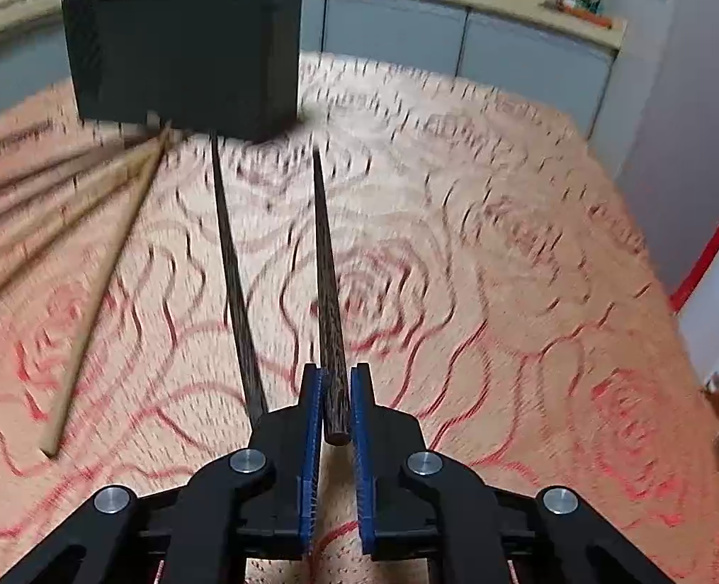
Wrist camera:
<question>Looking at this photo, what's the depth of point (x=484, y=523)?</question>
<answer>about 6.5cm</answer>
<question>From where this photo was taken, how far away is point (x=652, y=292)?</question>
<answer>about 23.8cm</answer>
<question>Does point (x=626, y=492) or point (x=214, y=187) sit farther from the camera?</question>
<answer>point (x=214, y=187)</answer>
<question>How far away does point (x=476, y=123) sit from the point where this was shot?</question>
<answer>about 39.5cm</answer>
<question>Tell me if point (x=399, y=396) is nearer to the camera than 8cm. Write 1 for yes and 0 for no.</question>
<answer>0</answer>
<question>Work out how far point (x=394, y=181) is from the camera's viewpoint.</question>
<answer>about 28.9cm</answer>
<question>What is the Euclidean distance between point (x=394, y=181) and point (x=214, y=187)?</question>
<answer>about 12.0cm</answer>
